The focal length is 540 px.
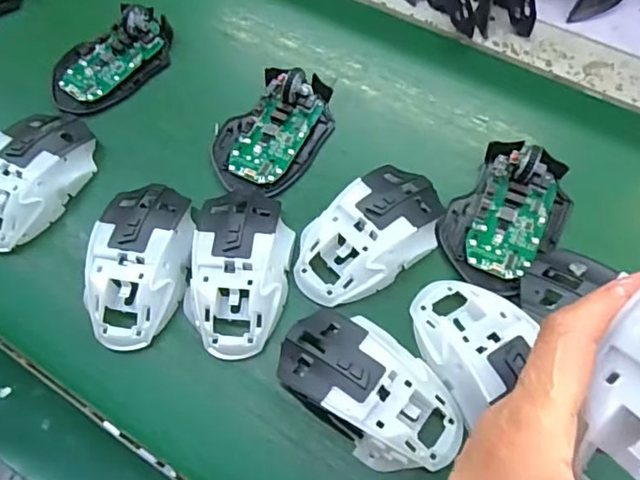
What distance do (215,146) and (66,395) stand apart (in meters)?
0.206

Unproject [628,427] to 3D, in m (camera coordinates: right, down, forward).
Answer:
(0.095, 0.058, 0.175)

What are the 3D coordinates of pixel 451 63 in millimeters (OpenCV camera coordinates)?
(110, -149, 467)

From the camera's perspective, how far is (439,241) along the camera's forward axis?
0.386 m

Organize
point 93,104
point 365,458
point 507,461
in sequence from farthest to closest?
1. point 93,104
2. point 365,458
3. point 507,461

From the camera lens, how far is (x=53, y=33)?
19.51 inches

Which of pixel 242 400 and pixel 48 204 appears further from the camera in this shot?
pixel 48 204

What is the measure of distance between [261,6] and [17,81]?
230 mm

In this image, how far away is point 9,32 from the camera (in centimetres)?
48.6

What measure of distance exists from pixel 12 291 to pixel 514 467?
0.354 m

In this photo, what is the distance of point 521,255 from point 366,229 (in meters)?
0.110

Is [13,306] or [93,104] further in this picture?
[93,104]

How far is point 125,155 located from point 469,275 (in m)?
0.272

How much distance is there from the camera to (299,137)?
0.419m

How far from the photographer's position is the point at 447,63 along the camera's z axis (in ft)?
1.532

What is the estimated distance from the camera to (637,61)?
1.515ft

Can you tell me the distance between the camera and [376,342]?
12.90 inches

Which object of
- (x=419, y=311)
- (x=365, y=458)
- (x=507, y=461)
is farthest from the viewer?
(x=419, y=311)

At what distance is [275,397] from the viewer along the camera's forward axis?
0.345m

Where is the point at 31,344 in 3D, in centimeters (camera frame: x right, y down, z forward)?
(-19.9, 7.2, 36.4)

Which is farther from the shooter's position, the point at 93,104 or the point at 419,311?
the point at 93,104

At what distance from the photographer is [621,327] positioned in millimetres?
185

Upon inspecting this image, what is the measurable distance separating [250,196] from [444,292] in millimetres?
149
